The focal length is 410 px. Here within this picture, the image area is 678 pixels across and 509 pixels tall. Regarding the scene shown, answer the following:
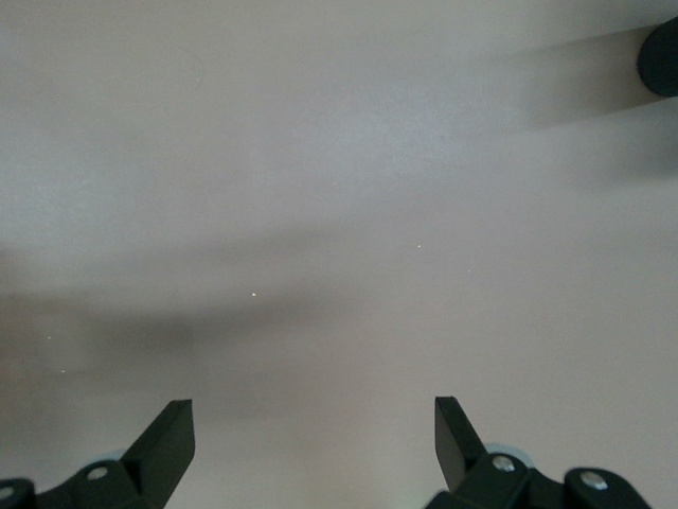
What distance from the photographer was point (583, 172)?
1.859ft

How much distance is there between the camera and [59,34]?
53.1cm

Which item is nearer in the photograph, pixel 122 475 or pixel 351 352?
pixel 122 475

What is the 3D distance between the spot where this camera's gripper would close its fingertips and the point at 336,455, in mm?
537

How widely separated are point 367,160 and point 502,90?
0.204 m

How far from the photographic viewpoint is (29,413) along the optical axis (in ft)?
2.038

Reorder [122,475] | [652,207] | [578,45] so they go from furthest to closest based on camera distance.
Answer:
[652,207]
[578,45]
[122,475]

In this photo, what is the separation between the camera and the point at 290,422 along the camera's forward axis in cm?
62.7

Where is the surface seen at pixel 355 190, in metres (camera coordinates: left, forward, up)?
(-0.019, 0.569, 0.091)

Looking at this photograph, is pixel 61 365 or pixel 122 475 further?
pixel 61 365

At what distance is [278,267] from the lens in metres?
0.586

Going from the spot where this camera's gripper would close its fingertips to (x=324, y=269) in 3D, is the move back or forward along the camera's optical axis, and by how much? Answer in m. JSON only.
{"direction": "forward", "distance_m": 0.424}

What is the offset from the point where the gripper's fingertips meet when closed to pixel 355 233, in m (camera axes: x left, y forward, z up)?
(-0.030, 0.415, 0.091)

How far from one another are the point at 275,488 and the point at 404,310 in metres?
0.353

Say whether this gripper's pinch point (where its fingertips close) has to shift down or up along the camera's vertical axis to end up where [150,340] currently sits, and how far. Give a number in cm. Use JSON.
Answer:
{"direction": "down", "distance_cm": 6.6}

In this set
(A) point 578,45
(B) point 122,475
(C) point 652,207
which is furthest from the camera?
(C) point 652,207

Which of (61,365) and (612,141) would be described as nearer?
(612,141)

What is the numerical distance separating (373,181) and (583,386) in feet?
1.467

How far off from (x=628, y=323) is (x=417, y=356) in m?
0.318

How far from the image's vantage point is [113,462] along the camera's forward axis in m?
0.106

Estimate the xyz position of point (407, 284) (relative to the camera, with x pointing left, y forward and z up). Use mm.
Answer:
(-95, 592, -41)

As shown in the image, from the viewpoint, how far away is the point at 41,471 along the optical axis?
0.638 meters

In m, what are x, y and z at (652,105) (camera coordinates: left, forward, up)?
(-0.422, 0.552, 0.205)

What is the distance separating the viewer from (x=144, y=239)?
578 mm

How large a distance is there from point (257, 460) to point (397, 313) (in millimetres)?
321

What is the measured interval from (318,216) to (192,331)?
251mm

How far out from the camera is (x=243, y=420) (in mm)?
626
